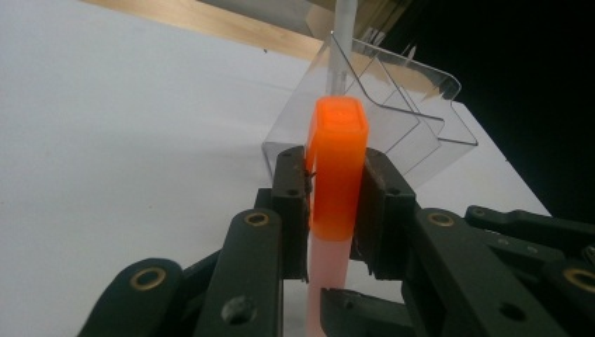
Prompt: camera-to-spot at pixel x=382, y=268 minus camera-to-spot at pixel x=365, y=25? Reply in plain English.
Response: Just about -62.7 inches.

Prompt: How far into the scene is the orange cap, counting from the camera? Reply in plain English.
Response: It's about 3.5 inches away.

